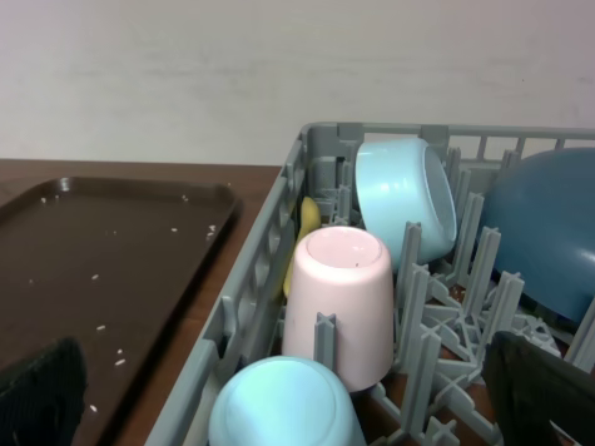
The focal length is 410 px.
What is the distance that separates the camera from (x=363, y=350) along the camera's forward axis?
0.243 meters

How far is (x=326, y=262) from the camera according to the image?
231 mm

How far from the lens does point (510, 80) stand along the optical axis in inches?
21.03

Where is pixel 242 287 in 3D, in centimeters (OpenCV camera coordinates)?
(-3.2, 3.7, 23.5)

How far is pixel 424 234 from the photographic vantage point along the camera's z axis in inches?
12.49

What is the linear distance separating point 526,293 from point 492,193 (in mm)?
94

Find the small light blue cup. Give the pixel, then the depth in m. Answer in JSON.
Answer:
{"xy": [283, 388], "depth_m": 0.161}

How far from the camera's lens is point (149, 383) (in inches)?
11.43

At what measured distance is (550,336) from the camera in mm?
305

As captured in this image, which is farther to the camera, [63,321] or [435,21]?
[435,21]

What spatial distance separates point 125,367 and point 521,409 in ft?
0.945

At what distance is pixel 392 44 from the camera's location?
527 mm

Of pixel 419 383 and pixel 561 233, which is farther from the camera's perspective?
pixel 561 233

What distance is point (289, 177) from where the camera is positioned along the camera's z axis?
0.375 metres

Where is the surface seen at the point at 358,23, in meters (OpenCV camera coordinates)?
(0.078, -0.255, 0.520)

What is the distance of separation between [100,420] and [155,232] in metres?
0.236

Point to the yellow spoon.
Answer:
(307,222)

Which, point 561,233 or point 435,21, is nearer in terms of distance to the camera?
point 561,233

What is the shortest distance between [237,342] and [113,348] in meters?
0.145
